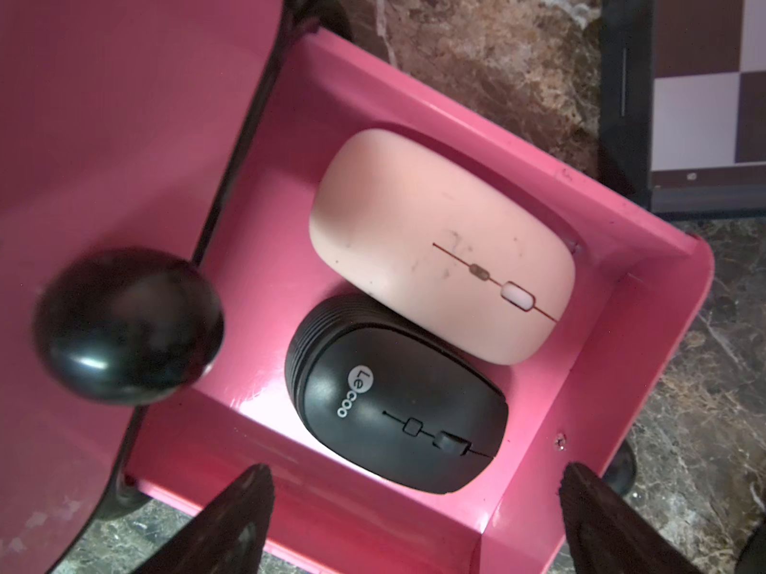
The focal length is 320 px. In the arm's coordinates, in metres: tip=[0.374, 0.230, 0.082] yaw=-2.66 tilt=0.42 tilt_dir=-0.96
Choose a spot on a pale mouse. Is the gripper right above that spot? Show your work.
Pale mouse: pixel (413, 228)
Spot straight below the gripper: (420, 426)
Error right in the picture ~ -0.002 m
Error up in the picture ~ 0.073 m
Picture right, in the arm's axes = (cos(yaw), sin(yaw)) = (cos(-2.66), sin(-2.66)) = (-0.886, -0.463)
Picture up, in the arm's axes = (-sin(yaw), cos(yaw)) = (0.463, -0.886)
Move = error right * picture right + error up * picture up = -0.002 * (-0.886, -0.463) + 0.073 * (0.463, -0.886) = (0.036, -0.064) m
Target = tip + move = (0.374, 0.230) + (0.036, -0.064) = (0.410, 0.166) m
Distance to move = sqrt(0.036**2 + (-0.064)**2) = 0.073 m
Lined up (within 0.02 m)? 0.073 >= 0.02, so no
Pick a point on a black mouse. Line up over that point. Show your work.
Black mouse: pixel (390, 399)
Spot straight below the gripper: (420, 426)
Error right in the picture ~ -0.011 m
Error up in the picture ~ 0.010 m
Picture right, in the arm's axes = (cos(yaw), sin(yaw)) = (cos(-2.66), sin(-2.66)) = (-0.886, -0.463)
Picture up, in the arm's axes = (-sin(yaw), cos(yaw)) = (0.463, -0.886)
Move = error right * picture right + error up * picture up = -0.011 * (-0.886, -0.463) + 0.010 * (0.463, -0.886) = (0.014, -0.004) m
Target = tip + move = (0.374, 0.230) + (0.014, -0.004) = (0.388, 0.226) m
Distance to move = sqrt(0.014**2 + (-0.004)**2) = 0.015 m
Lined up before the move (within 0.02 m)? 0.015 < 0.02, so yes
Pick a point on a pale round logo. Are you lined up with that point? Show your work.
Pale round logo: pixel (362, 375)
Spot straight below the gripper: (420, 426)
Error right in the picture ~ -0.022 m
Error up in the picture ~ 0.020 m
Picture right, in the arm's axes = (cos(yaw), sin(yaw)) = (cos(-2.66), sin(-2.66)) = (-0.886, -0.463)
Picture up, in the arm's axes = (-sin(yaw), cos(yaw)) = (0.463, -0.886)
Move = error right * picture right + error up * picture up = -0.022 * (-0.886, -0.463) + 0.020 * (0.463, -0.886) = (0.029, -0.008) m
Target = tip + move = (0.374, 0.230) + (0.029, -0.008) = (0.403, 0.222) m
Distance to move = sqrt(0.029**2 + (-0.008)**2) = 0.030 m
Lined up (within 0.02 m)? 0.030 >= 0.02, so no
